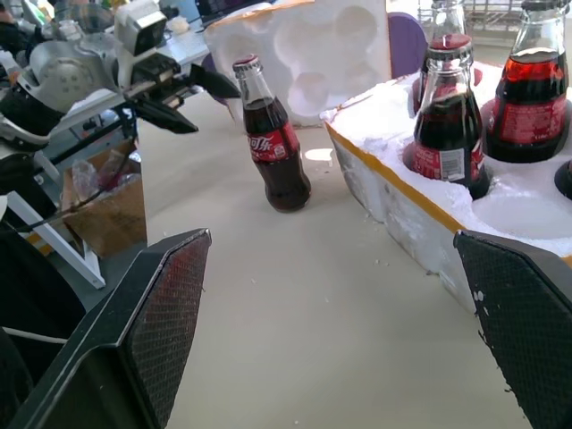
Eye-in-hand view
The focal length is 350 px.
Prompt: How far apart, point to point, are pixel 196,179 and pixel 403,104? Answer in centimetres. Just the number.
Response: 32.3

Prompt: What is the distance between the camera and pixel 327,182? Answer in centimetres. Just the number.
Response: 46.0

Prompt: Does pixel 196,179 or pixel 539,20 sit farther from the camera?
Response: pixel 196,179

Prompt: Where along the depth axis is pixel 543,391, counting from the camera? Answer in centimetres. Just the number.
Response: 6.5

